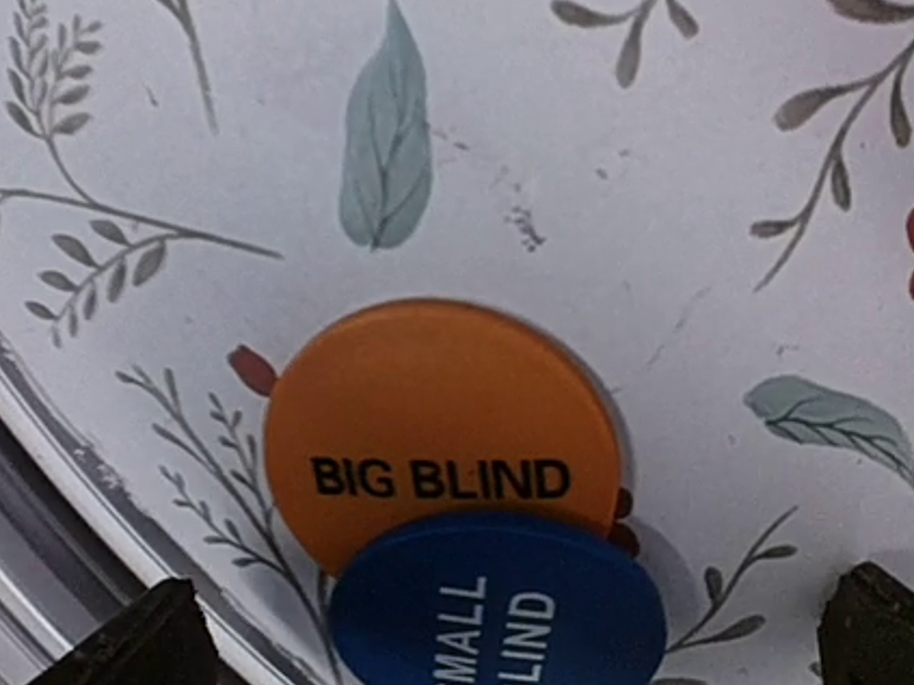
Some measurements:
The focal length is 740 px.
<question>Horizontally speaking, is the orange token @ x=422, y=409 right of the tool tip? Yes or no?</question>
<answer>No.</answer>
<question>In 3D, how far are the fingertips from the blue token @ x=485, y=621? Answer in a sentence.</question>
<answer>The blue token @ x=485, y=621 sits 0.5 centimeters from the gripper's fingertips.</answer>
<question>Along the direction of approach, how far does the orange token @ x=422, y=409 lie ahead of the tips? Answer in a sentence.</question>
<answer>Counting only the direction the gripper points, the orange token @ x=422, y=409 is ahead of the jaw tips by 1.2 centimeters.</answer>
